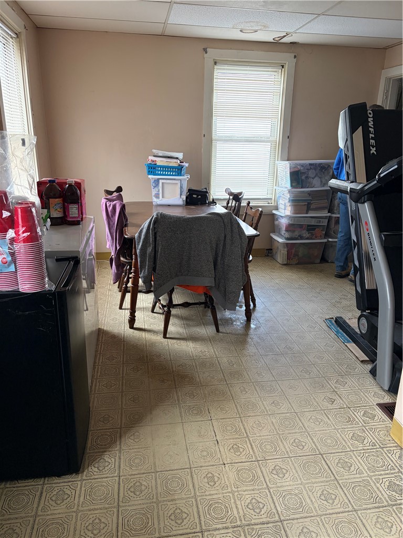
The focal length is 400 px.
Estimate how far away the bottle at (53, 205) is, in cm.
249.1
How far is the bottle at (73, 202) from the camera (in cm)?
257.2
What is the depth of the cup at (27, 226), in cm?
143.7
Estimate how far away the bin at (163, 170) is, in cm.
405.8
